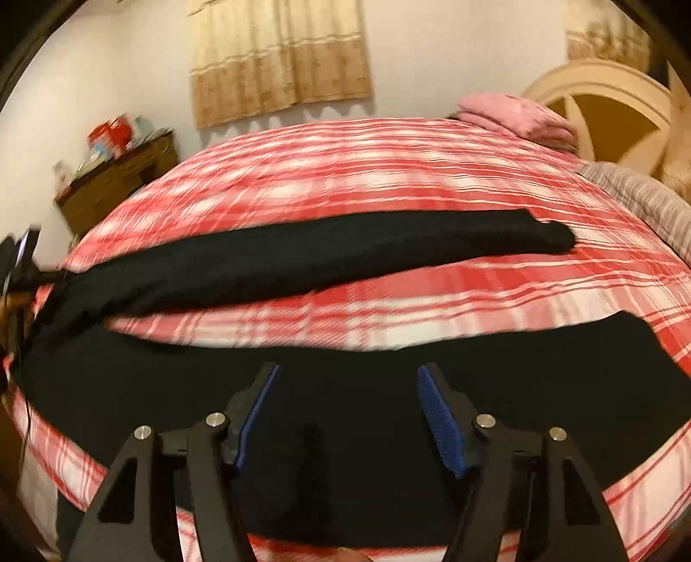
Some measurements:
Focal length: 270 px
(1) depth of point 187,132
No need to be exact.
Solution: Roughly 177 centimetres from the viewpoint.
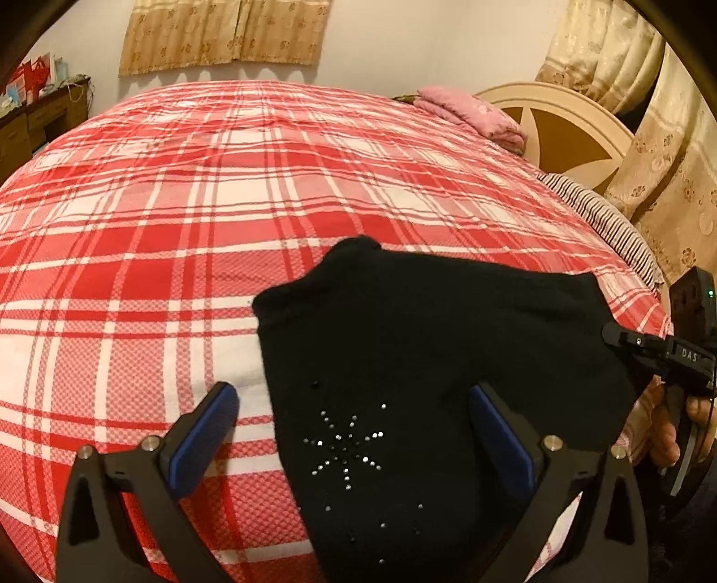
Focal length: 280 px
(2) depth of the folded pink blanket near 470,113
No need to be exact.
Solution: Roughly 94 centimetres from the viewpoint.
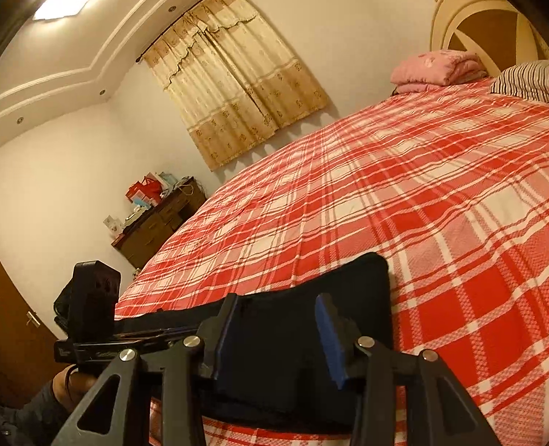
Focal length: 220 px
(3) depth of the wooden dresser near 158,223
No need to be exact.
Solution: Roughly 196 centimetres from the viewpoint.
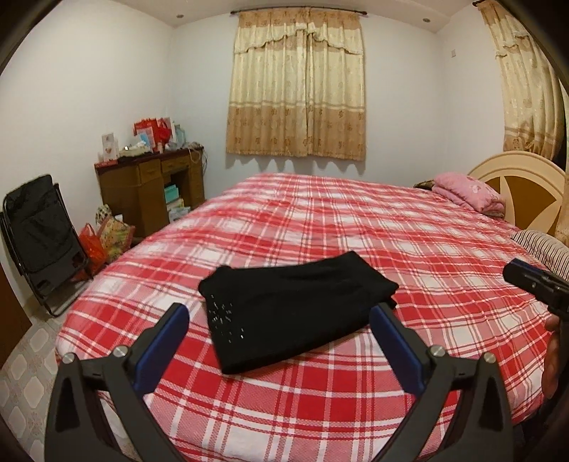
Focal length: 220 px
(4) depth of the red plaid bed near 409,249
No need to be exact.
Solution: Roughly 52 centimetres from the viewpoint.
